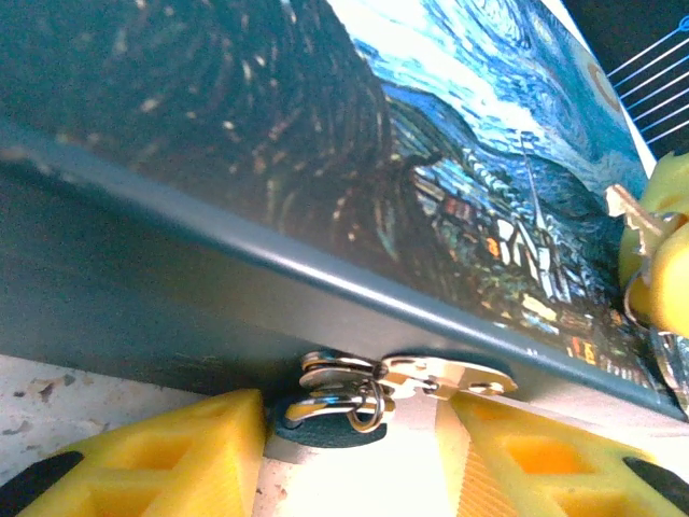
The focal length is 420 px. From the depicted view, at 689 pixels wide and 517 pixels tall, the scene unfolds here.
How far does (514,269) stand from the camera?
0.064m

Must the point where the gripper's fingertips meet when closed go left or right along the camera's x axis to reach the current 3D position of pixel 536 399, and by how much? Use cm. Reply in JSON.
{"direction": "right", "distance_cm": 3.3}

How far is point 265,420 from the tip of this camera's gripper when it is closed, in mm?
19

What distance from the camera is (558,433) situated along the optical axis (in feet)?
0.229

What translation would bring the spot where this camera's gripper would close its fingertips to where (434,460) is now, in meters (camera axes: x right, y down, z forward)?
(0.028, 0.031, 0.040)

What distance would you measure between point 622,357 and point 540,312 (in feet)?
0.080

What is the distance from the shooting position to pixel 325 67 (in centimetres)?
5.5

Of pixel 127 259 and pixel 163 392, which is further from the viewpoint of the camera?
pixel 163 392

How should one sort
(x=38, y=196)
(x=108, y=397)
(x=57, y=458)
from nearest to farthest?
(x=38, y=196) → (x=57, y=458) → (x=108, y=397)

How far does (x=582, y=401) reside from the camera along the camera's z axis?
73 millimetres

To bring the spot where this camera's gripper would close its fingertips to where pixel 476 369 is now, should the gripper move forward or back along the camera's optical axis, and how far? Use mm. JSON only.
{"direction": "back", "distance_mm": 32}

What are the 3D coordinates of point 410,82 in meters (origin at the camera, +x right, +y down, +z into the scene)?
(0.011, -0.028, 0.067)

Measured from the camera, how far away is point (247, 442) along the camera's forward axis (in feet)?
0.260

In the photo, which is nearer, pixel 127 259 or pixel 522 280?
pixel 127 259

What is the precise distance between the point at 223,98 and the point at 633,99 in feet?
2.320

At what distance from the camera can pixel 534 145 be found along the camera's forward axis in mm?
86

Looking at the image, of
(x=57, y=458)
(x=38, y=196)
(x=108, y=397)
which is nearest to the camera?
(x=38, y=196)

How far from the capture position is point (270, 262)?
1.60 inches

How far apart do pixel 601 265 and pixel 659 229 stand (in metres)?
0.015

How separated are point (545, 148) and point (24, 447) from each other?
119 mm

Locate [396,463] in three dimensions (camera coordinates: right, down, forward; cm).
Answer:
(1.6, 6.2, 12.5)

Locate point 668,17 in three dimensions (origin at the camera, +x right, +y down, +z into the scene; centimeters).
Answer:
(41.9, -31.0, 53.8)

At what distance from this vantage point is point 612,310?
79mm

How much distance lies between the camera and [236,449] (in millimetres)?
72

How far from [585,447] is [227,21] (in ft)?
0.258

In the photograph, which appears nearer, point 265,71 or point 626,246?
point 265,71
